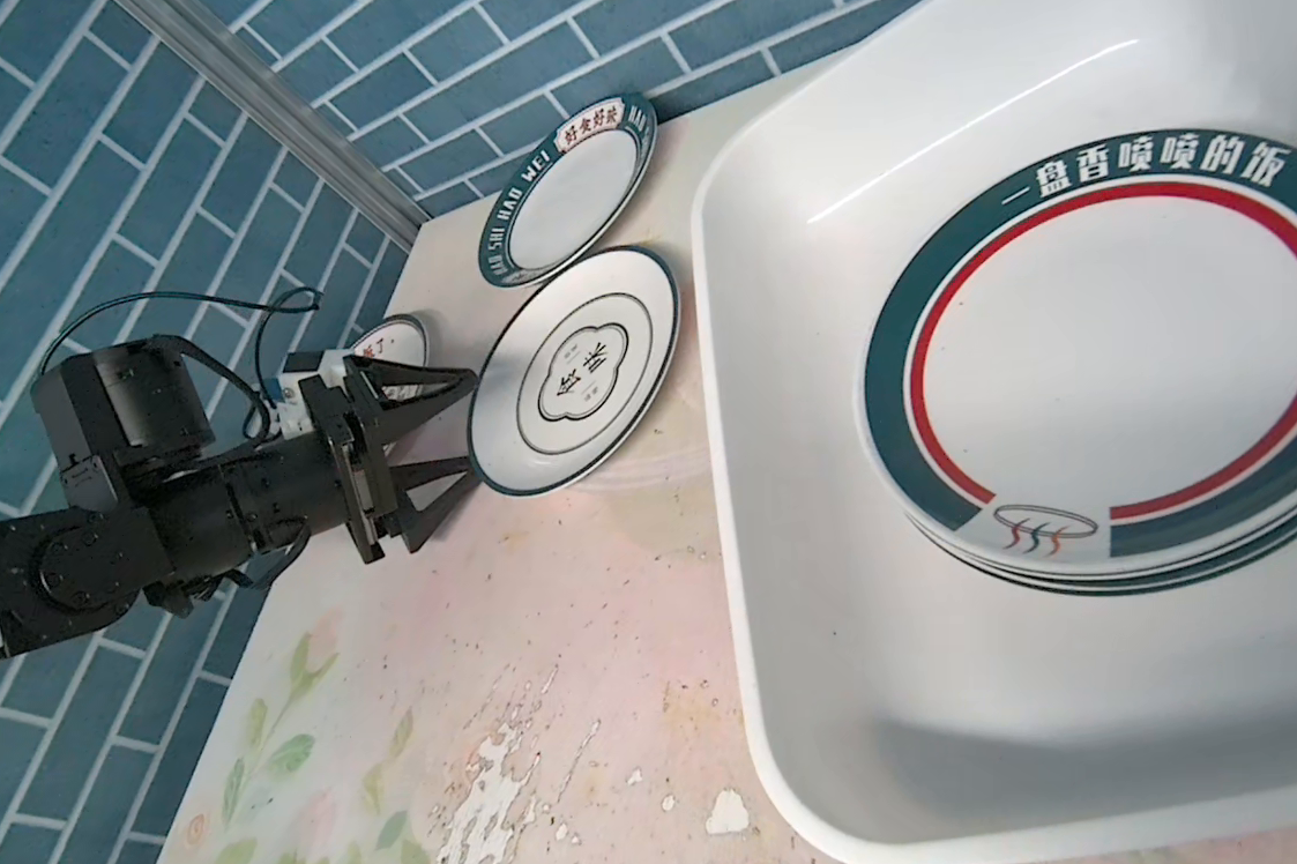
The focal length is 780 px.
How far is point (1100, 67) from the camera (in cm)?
37.9
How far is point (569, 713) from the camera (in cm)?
41.8
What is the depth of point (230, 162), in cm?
71.5
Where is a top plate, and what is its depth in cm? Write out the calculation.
Pixel: (558, 206)
Opposite edges: (491, 282), (645, 101)
Size in pixels = sqrt((645 - 491)**2 + (282 - 101)**2) = 238 px
Actual size ~ 18.1 cm
Depth = focal length * actual size / size in pixels = 780 * 18.1 / 238 = 59.3 cm
